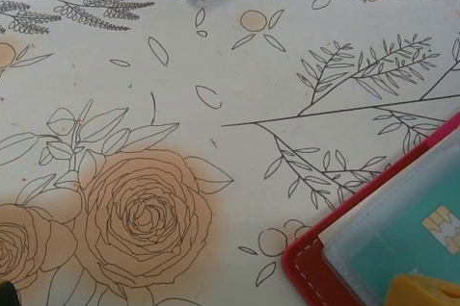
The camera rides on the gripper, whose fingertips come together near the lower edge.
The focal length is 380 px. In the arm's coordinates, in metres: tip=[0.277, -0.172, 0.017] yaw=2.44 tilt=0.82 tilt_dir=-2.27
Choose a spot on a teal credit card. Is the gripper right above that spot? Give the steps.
Teal credit card: pixel (446, 237)
Going straight down, the gripper lands at: (200, 297)
Gap right in the picture ≈ 0.066 m
Gap up in the picture ≈ 0.014 m
Picture right, in the arm's axes = (cos(yaw), sin(yaw)) = (cos(2.44), sin(2.44)) = (-0.764, 0.645)
Picture up, in the arm's axes = (-sin(yaw), cos(yaw)) = (-0.645, -0.764)
Move = gap right × picture right + gap up × picture up = 0.066 × (-0.764, 0.645) + 0.014 × (-0.645, -0.764) = (-0.059, 0.032) m
Goal = tip + move = (0.277, -0.172) + (-0.059, 0.032) = (0.218, -0.140) m
Length of the move = √((-0.059)² + 0.032²) = 0.067 m
Lined up (within 0.02 m)? 0.067 ≥ 0.02, so no
